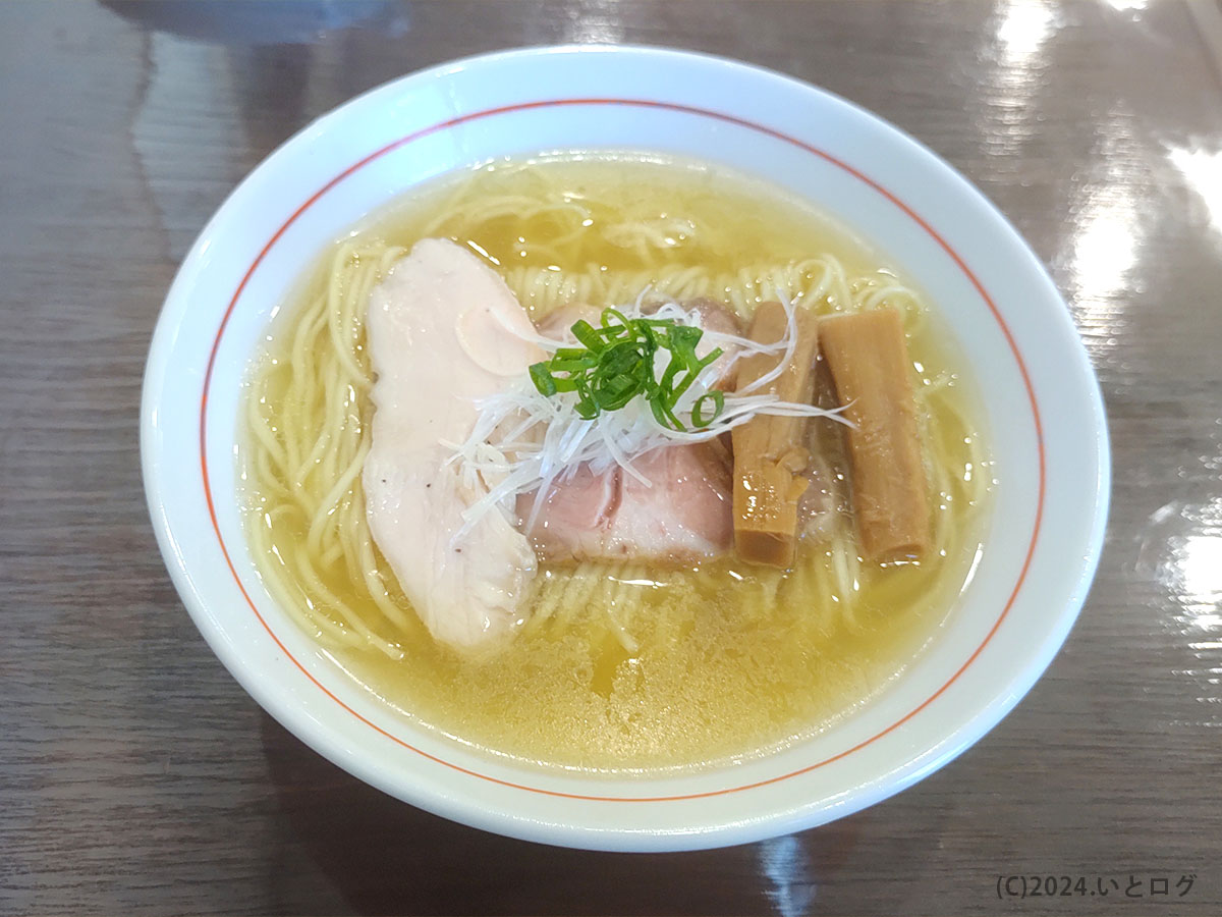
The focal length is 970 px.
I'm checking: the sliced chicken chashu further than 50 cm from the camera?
No.
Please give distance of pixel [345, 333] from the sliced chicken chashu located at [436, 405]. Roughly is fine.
Approx. 4 cm.
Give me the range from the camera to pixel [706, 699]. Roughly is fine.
Approx. 23 cm.
